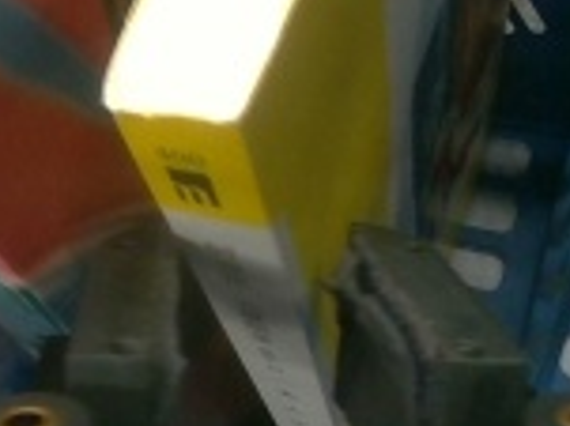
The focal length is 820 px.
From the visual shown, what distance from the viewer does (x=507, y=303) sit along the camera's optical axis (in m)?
0.295

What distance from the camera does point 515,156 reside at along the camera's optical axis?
1.056 feet

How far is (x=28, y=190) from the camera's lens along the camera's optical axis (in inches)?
3.17

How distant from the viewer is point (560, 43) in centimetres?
28.4

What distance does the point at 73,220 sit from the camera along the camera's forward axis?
0.079m

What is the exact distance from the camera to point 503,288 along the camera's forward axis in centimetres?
29.8

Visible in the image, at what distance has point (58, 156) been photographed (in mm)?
74

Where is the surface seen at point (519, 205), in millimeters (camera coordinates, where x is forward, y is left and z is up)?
(312, -84, 3)

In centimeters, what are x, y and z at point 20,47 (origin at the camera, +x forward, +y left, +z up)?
(7.8, 2.6, 1.6)

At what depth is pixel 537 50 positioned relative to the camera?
0.290 metres

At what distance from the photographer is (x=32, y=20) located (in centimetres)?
7.3
